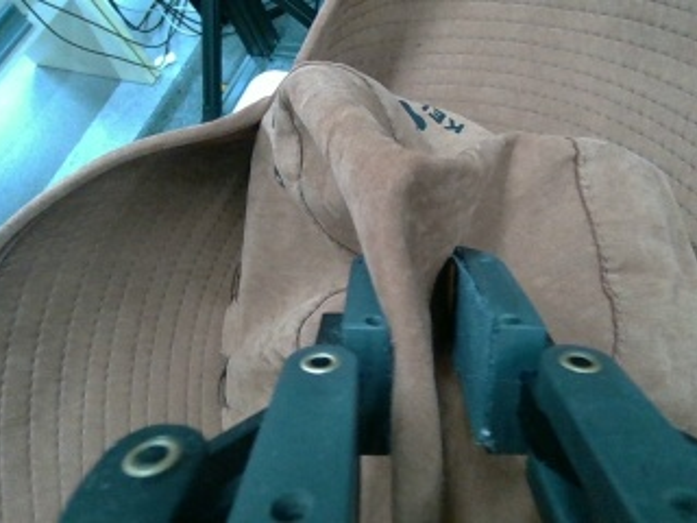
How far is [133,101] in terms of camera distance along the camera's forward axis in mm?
1535

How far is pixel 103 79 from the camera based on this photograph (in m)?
1.617

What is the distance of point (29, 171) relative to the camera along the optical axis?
1523mm

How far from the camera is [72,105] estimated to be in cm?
160.2

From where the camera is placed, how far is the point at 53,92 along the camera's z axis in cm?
165.6

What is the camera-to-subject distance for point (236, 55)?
4.665ft

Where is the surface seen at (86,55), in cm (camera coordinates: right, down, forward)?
(-82.7, -65.1, 153.3)

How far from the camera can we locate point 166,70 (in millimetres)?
1554

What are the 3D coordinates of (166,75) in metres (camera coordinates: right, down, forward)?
(-0.581, -0.598, 1.545)

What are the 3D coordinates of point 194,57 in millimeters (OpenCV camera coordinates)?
(-499, -665, 1566)

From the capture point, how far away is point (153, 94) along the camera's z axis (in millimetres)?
1524

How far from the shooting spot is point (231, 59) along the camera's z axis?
1.420 metres
